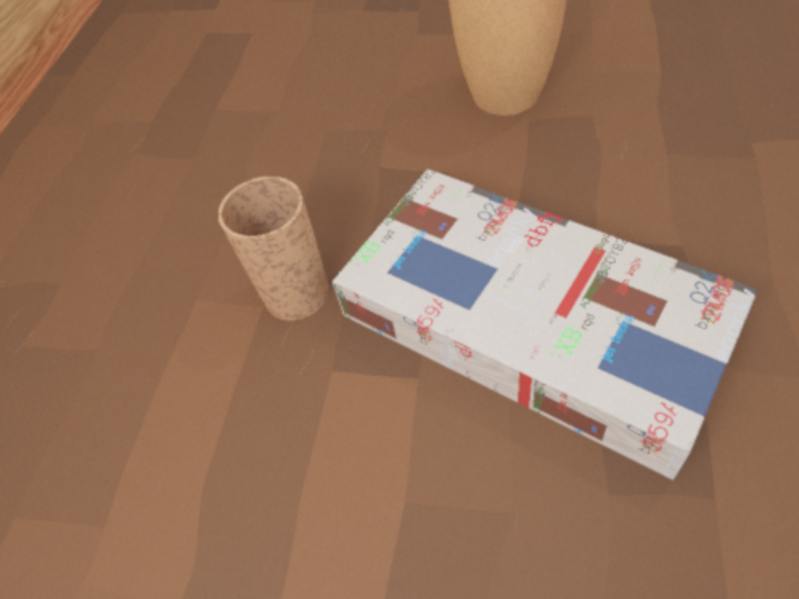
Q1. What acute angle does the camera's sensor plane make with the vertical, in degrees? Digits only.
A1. 54

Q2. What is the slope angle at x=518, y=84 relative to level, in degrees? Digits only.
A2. 78

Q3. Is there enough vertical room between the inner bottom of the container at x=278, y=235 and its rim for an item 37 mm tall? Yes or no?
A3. Yes.

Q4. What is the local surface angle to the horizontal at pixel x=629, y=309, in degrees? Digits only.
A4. 0

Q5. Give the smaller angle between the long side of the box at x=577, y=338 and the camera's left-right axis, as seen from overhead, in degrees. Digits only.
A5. 33

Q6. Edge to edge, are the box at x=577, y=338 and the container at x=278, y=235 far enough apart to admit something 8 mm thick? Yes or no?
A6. Yes.

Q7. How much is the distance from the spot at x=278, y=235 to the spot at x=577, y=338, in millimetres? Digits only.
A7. 170

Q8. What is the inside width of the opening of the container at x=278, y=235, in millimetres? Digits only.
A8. 44

